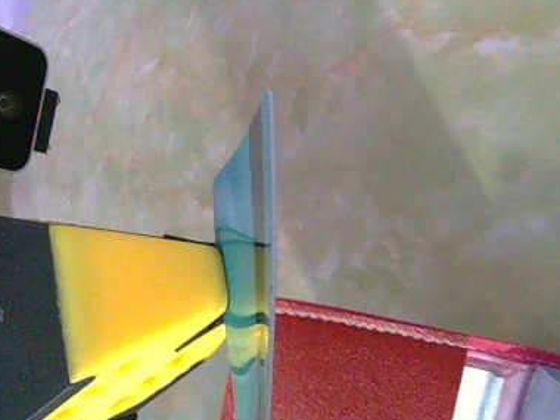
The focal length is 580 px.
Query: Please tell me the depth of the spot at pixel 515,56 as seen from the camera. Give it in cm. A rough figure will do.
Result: 17cm.
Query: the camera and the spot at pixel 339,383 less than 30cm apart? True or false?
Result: True.
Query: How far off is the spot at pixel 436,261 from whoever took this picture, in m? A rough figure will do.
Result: 0.18m.
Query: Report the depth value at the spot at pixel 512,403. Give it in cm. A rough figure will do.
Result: 16cm.
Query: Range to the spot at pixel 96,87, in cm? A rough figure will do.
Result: 42cm.
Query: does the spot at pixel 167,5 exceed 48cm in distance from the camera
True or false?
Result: False.
